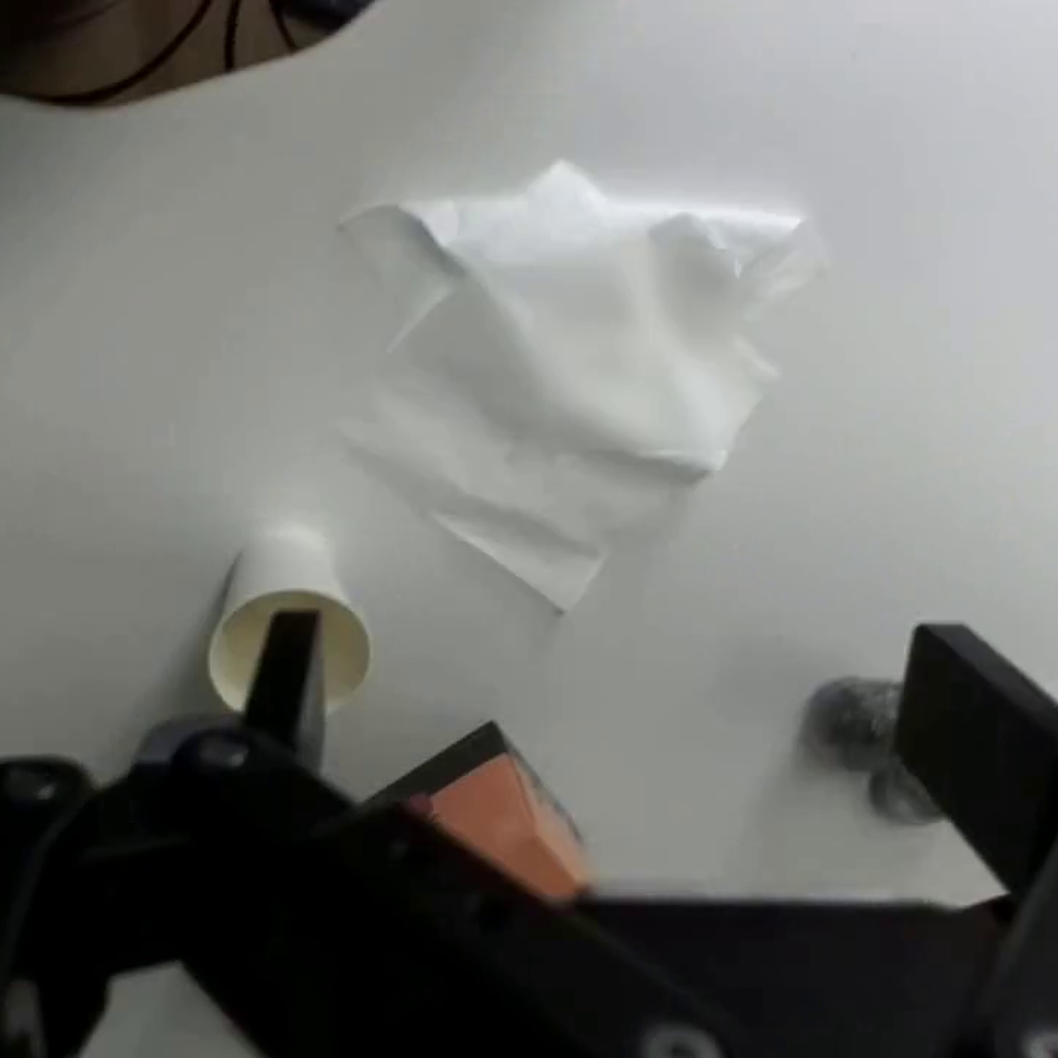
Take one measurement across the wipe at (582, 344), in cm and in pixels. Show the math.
Physical size ≈ 26.1 cm
Opposite edges: (382, 205), (729, 447)
Apparent size = √((729 − 382)² + (447 − 205)²) = 423 px
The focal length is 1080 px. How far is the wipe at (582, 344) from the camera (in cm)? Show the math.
Depth = focal length × physical size ÷ apparent size = 1080 × 26.1 ÷ 423 = 66.6 cm
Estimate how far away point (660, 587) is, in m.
0.727
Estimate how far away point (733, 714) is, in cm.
78.2
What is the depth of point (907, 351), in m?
0.686
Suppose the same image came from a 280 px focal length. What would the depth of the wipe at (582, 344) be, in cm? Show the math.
Depth = focal length × physical size ÷ apparent size = 280 × 26.1 ÷ 423 = 17.3 cm
